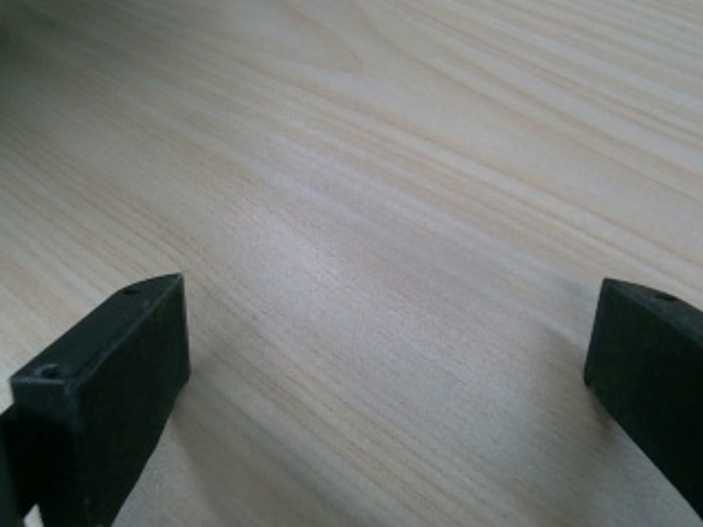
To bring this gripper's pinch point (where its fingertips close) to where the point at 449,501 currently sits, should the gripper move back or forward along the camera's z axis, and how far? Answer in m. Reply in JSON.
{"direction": "back", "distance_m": 0.021}

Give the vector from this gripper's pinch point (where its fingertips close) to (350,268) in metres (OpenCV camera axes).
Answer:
(-0.006, -0.005, 0.002)

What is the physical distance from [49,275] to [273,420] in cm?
6.5

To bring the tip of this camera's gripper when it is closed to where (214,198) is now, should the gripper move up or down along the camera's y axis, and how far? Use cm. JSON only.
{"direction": "up", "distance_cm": 2.3}

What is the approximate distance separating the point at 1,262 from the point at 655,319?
13.7 centimetres

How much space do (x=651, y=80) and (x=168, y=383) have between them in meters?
0.159

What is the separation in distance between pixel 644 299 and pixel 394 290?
2.03 inches

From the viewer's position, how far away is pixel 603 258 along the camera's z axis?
11.8 centimetres

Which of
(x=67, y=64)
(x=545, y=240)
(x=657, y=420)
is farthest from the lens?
(x=67, y=64)

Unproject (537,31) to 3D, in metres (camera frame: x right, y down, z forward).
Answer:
(0.061, -0.076, 0.157)

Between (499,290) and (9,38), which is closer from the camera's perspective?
(499,290)

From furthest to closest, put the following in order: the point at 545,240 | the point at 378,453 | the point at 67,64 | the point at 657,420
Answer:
the point at 67,64, the point at 545,240, the point at 378,453, the point at 657,420

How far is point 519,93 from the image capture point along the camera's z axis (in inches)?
5.65

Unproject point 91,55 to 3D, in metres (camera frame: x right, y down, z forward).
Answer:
(-0.082, -0.065, 0.147)

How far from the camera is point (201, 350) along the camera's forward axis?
0.104 meters

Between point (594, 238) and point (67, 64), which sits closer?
point (594, 238)

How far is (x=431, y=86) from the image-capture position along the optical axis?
0.144m

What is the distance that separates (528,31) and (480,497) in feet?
0.463

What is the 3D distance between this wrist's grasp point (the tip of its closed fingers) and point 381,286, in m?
0.001

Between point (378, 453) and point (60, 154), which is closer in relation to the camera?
point (378, 453)

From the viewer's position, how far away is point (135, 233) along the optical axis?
0.118 m

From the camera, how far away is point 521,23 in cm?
15.9

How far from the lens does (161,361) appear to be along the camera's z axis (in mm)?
76

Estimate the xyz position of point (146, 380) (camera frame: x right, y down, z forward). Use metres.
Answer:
(-0.031, 0.018, 0.070)

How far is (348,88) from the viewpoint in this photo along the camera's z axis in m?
0.143

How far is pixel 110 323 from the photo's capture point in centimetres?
6.7
